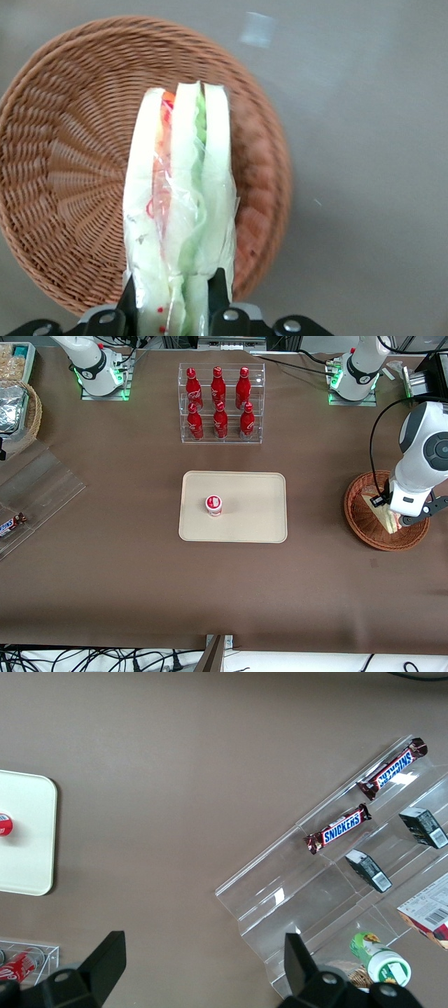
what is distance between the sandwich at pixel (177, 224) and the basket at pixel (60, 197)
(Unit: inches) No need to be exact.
12
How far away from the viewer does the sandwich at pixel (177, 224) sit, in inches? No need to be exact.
5
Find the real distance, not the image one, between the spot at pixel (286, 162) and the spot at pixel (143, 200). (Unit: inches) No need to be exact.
7
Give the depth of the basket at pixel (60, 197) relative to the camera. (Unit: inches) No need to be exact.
15
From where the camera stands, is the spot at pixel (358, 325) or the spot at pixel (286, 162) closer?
spot at pixel (286, 162)
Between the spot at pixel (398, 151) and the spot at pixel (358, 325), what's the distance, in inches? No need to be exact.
7
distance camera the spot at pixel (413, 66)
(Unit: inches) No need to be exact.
13
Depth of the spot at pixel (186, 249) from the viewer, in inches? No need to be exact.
5
